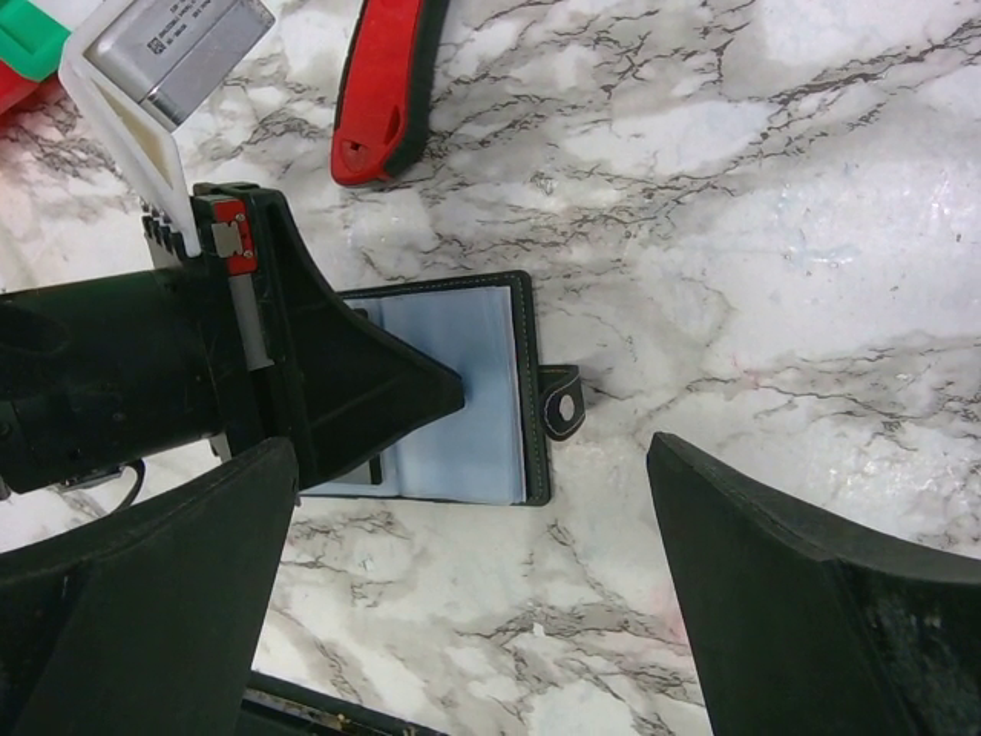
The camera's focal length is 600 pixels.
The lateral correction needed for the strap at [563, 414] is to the right.
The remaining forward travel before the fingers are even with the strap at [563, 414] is 6 centimetres.
